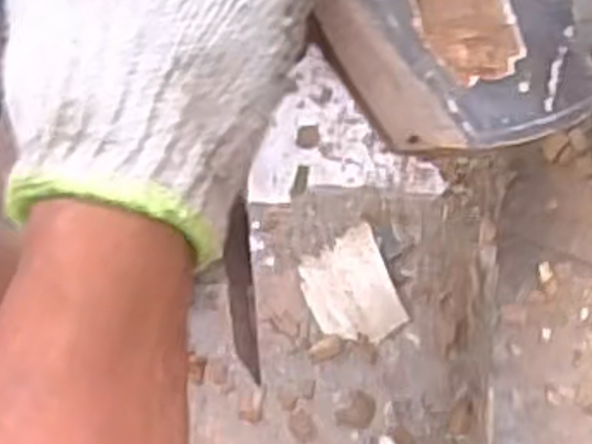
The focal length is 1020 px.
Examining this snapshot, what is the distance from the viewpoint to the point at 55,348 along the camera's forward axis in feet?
0.807

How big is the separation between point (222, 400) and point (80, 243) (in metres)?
0.344

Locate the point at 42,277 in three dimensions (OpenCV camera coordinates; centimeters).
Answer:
(-6.0, 1.3, 24.9)

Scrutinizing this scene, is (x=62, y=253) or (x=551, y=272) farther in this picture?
(x=551, y=272)

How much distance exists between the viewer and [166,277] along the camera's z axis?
261mm

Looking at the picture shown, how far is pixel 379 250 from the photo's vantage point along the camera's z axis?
56.9 centimetres

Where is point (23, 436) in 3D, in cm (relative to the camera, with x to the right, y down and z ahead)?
(-6.2, 4.9, 24.4)

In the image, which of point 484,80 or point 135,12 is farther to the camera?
point 484,80

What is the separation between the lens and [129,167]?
0.247 m

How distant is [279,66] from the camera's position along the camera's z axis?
0.868ft

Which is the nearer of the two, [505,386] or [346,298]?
[505,386]

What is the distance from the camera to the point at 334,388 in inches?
22.18

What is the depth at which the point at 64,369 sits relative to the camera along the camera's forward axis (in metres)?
0.245

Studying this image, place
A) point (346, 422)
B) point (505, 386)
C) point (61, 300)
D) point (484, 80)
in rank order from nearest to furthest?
point (61, 300), point (484, 80), point (505, 386), point (346, 422)

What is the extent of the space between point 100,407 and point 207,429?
0.333 m

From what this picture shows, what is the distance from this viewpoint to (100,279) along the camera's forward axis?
249 millimetres

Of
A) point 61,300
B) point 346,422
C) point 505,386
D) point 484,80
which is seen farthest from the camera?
point 346,422

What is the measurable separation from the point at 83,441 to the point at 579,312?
0.290 metres

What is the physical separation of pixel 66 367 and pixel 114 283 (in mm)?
22

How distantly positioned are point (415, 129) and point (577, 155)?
0.610 feet

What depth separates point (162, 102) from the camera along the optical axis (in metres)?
0.250

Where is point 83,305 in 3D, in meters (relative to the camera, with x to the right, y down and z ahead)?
(-0.050, 0.020, 0.247)

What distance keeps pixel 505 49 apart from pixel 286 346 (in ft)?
0.874
